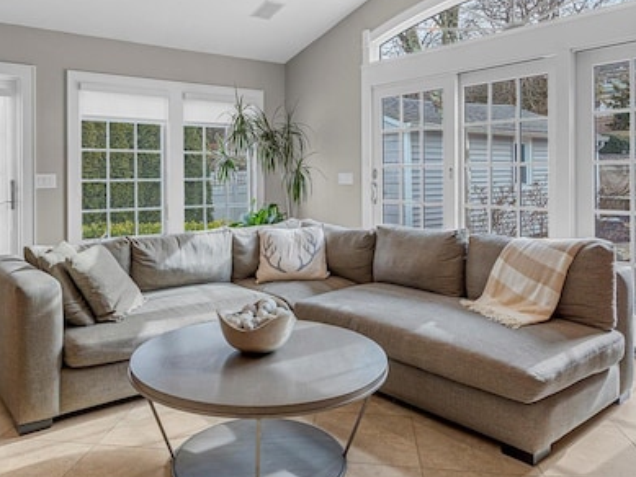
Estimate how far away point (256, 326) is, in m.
2.145
